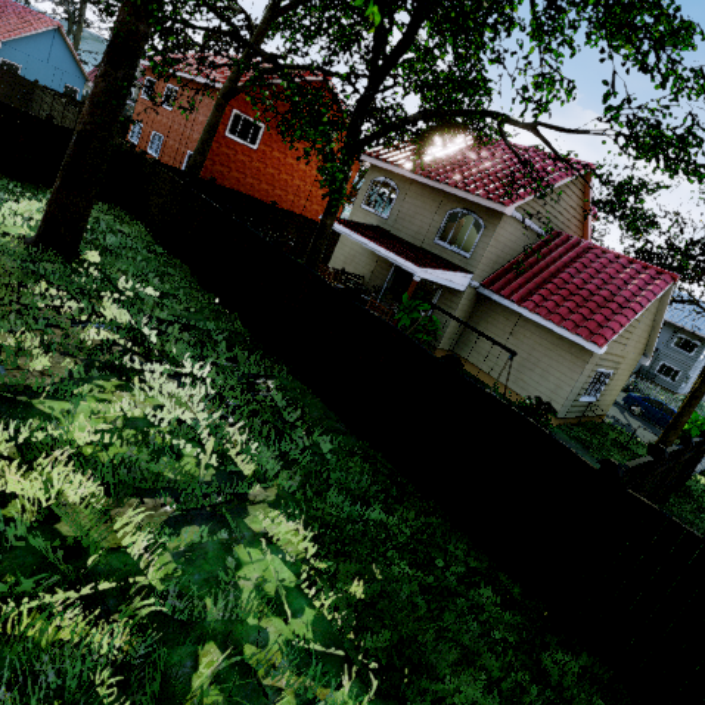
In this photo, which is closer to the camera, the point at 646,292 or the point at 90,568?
the point at 90,568

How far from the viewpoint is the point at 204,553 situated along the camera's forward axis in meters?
5.64

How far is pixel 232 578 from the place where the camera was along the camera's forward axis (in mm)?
5414

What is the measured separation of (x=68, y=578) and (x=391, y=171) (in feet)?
66.0

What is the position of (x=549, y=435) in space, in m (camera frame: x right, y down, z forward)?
(2.98, 1.24, 6.96)

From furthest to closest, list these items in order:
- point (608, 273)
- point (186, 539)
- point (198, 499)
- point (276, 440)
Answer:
1. point (608, 273)
2. point (276, 440)
3. point (198, 499)
4. point (186, 539)

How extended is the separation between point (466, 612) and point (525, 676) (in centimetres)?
92

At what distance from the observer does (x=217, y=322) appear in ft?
41.3

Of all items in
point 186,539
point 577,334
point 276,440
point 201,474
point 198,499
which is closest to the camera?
point 186,539

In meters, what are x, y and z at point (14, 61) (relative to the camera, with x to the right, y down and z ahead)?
(-25.03, -21.75, 36.04)

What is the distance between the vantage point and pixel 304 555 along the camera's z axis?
20.4 ft

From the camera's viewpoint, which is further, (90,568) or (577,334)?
(577,334)

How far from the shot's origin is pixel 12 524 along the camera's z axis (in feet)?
16.0

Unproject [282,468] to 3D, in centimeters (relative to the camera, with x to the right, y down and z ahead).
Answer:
(-112, 188, 789)

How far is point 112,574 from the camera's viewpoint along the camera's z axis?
4825 millimetres

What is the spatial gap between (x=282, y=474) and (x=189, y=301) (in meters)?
7.31

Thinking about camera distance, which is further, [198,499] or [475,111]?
[475,111]

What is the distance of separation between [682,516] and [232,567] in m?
13.3

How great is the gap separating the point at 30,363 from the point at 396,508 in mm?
6125

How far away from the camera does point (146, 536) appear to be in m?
5.50

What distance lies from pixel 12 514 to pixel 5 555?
551 millimetres

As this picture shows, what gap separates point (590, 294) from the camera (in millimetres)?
16705

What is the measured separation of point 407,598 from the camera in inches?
247
